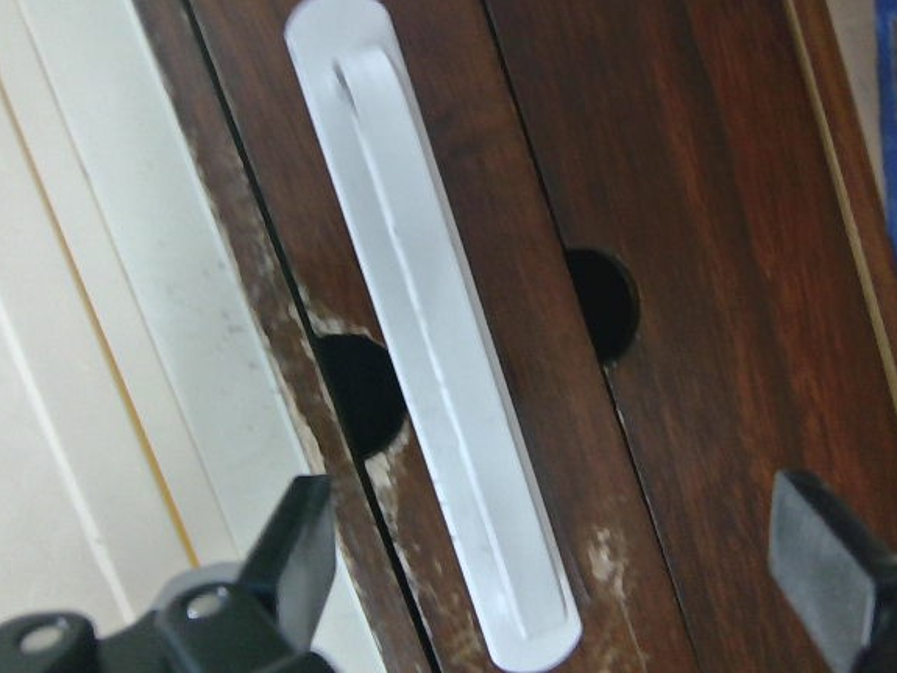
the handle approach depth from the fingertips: 6.3 cm
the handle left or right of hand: left
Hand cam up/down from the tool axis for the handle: up
